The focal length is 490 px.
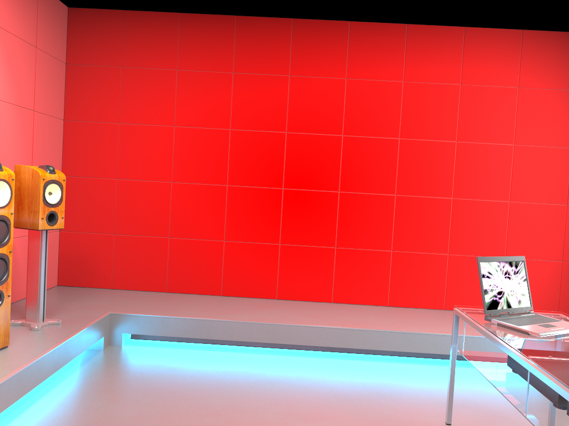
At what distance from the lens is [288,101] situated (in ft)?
14.3

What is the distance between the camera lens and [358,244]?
4391 mm

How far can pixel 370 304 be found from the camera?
4413 mm

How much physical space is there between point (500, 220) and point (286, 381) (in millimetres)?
2453

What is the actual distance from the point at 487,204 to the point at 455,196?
0.96ft

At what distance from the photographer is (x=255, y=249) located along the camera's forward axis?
14.5 feet

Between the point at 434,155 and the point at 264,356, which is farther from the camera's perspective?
the point at 434,155

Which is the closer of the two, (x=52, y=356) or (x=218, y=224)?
(x=52, y=356)

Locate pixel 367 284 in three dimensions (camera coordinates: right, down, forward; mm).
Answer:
(743, 638, 4404)

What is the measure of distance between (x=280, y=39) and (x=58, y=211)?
2372 millimetres

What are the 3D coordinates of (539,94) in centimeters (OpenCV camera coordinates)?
(222, -103, 430)

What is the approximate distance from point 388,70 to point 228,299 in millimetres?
2456

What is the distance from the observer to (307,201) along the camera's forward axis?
14.4 ft

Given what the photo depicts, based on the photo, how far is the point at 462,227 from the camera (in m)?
4.36

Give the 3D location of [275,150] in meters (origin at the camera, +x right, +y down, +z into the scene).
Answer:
(-0.08, -0.56, 4.38)

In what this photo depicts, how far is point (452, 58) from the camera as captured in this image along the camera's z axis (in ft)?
14.1

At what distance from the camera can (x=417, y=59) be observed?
431 centimetres

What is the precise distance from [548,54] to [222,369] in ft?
12.4

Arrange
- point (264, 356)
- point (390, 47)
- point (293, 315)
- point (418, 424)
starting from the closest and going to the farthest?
point (418, 424), point (264, 356), point (293, 315), point (390, 47)

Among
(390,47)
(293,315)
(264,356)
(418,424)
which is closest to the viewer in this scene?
(418,424)

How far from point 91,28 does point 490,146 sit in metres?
3.68

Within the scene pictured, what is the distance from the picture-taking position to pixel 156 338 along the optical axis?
3.86m

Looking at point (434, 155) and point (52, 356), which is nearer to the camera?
point (52, 356)
